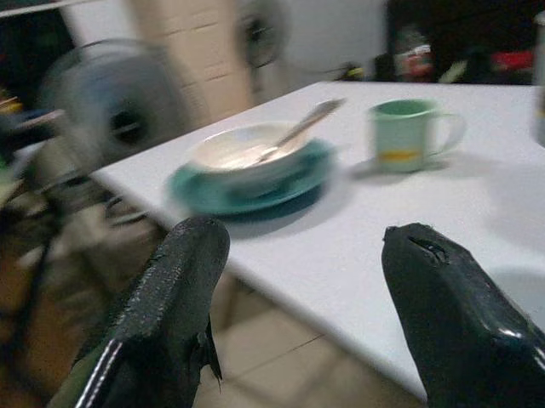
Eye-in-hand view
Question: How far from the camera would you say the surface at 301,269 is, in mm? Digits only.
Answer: 315

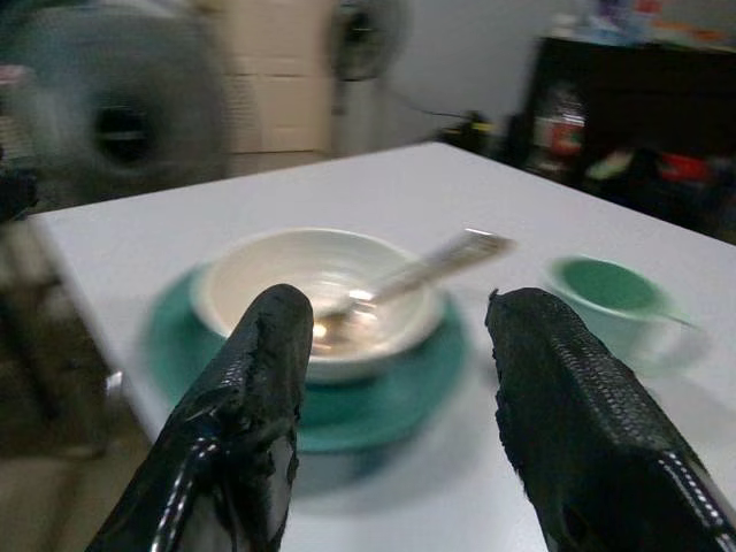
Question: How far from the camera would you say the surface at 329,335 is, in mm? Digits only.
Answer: 322

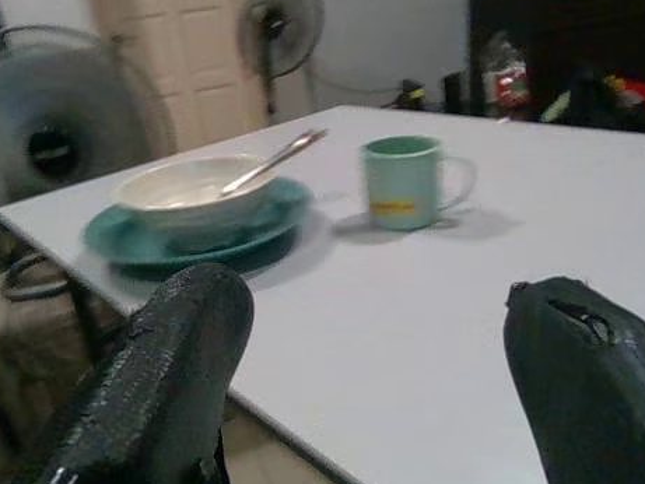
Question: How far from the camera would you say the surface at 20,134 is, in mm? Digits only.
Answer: 980

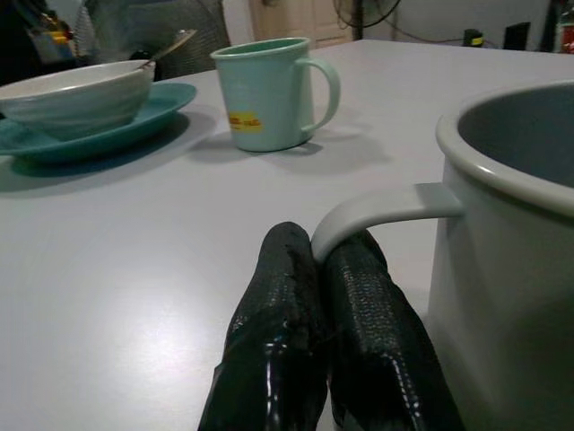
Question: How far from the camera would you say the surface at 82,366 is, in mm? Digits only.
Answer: 133

